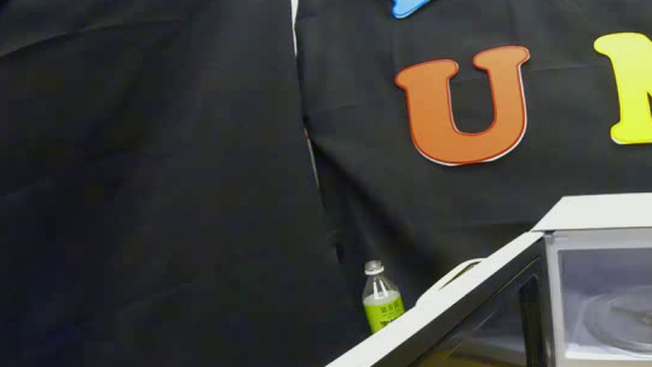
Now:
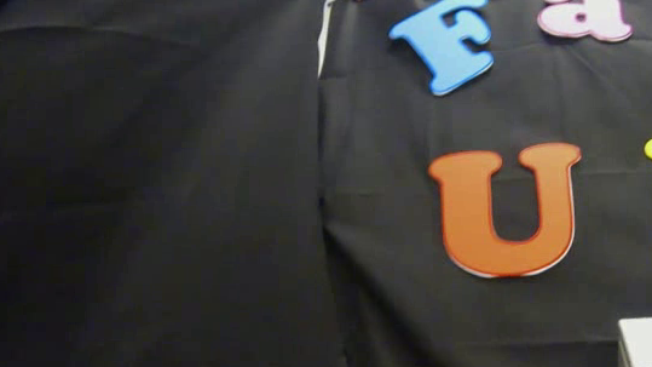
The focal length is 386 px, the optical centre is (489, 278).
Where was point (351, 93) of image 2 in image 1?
[324, 28]
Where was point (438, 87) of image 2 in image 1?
[399, 12]
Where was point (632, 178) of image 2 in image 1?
[582, 72]
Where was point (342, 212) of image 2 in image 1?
[325, 125]
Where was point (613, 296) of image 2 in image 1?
[569, 180]
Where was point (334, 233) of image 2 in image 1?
[319, 143]
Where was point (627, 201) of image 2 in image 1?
[578, 92]
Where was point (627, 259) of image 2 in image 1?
[581, 145]
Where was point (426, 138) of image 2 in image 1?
[391, 55]
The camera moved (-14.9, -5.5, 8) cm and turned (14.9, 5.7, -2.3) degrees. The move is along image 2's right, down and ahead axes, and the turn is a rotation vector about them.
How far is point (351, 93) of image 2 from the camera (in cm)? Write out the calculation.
Same point in image 1: (324, 28)
Lens distortion: too large to triangulate
Depth: about 74.3 cm
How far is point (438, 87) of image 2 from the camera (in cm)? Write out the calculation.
Same point in image 1: (399, 12)
Lens distortion: too large to triangulate
Depth: about 73.9 cm
